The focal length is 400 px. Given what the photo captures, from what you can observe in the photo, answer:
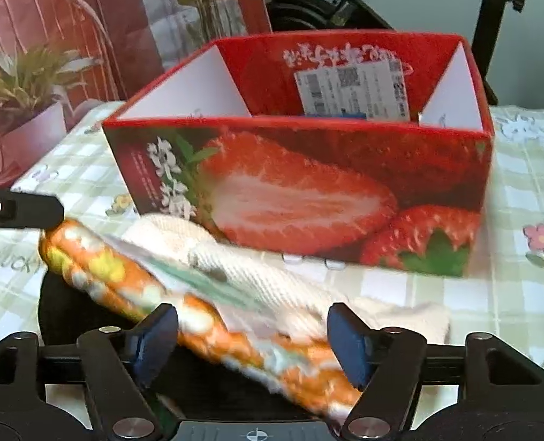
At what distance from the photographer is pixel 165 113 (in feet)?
1.27

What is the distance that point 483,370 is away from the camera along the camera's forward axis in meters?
0.07

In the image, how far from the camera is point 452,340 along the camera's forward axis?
0.25 m

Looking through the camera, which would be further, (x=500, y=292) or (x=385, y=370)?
(x=500, y=292)

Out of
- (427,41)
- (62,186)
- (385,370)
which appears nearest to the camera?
(385,370)

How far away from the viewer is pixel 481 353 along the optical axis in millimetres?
77

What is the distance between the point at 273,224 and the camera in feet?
1.06

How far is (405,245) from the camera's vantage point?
0.941 feet

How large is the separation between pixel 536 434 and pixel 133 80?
88.4cm

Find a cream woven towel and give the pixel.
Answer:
(269, 272)

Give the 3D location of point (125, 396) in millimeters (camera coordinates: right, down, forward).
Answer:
(-26, 32, 63)

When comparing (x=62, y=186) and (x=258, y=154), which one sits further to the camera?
(x=62, y=186)

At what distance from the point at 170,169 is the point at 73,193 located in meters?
0.24

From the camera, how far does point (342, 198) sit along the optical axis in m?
0.28

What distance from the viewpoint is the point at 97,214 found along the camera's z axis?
0.44 metres

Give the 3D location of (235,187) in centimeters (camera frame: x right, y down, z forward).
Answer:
(-2.9, -2.6, 31.0)

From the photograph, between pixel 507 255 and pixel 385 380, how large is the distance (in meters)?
0.29

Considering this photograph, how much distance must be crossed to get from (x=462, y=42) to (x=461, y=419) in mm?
408
